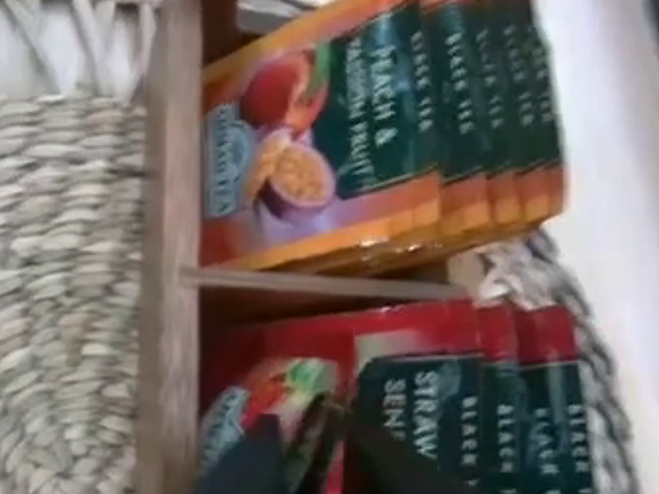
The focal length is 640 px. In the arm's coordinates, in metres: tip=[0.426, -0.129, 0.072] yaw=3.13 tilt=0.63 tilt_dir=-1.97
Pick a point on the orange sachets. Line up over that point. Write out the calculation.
Orange sachets: pixel (387, 116)
Going straight down, the gripper lands at: (311, 436)
Error right in the picture: about 0.024 m
Error up in the picture: about 0.071 m
Picture right, in the arm's axes = (cos(yaw), sin(yaw)) = (cos(3.13), sin(3.13)) = (-1.000, 0.012)
Picture up, in the arm's axes = (-sin(yaw), cos(yaw)) = (-0.012, -1.000)
Move = error right * picture right + error up * picture up = 0.024 * (-1.000, 0.012) + 0.071 * (-0.012, -1.000) = (-0.025, -0.071) m
New position = tip + move = (0.426, -0.129) + (-0.025, -0.071) = (0.401, -0.200) m
Length of the move = sqrt((-0.025)^2 + (-0.071)^2) = 0.075 m
Lined up before moving (within 0.02 m)? 0.075 >= 0.02, so no
